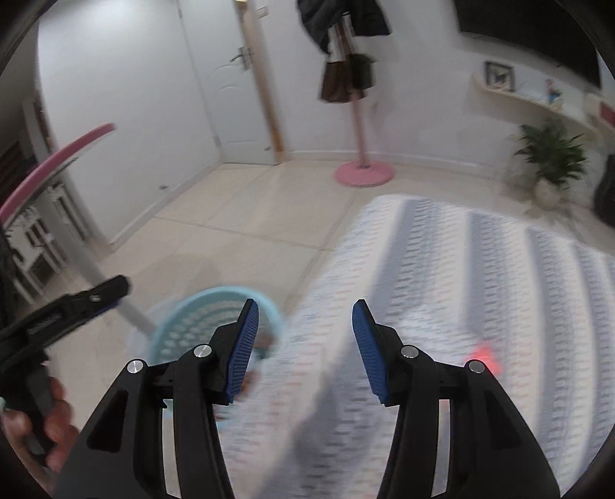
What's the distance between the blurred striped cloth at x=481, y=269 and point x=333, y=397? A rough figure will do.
about 26 cm
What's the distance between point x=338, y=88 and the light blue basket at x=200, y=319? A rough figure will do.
about 118 cm
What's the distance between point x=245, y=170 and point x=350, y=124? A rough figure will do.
about 95 cm
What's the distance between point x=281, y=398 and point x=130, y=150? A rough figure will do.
about 201 cm
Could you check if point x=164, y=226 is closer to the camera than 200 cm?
yep
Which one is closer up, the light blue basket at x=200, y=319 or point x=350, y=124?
the light blue basket at x=200, y=319
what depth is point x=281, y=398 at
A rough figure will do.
about 20 cm
